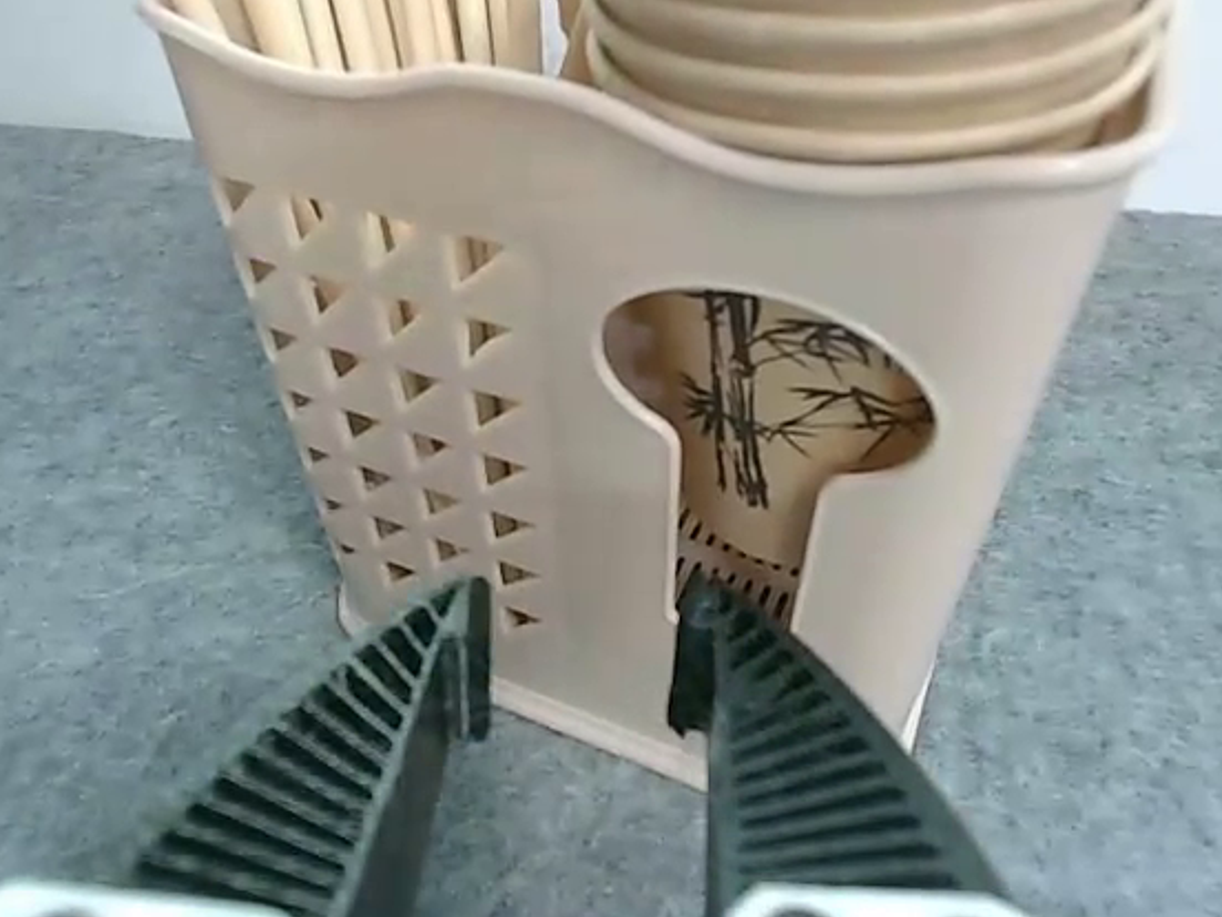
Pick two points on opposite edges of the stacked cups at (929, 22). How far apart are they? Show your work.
Actual size ~ 6.8 cm
Opposite edges: (587, 22), (1167, 22)
Size in the image = 1167 - 587 = 580 px
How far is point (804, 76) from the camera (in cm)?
11.1
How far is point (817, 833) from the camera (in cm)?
8.6
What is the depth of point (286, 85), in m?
0.144
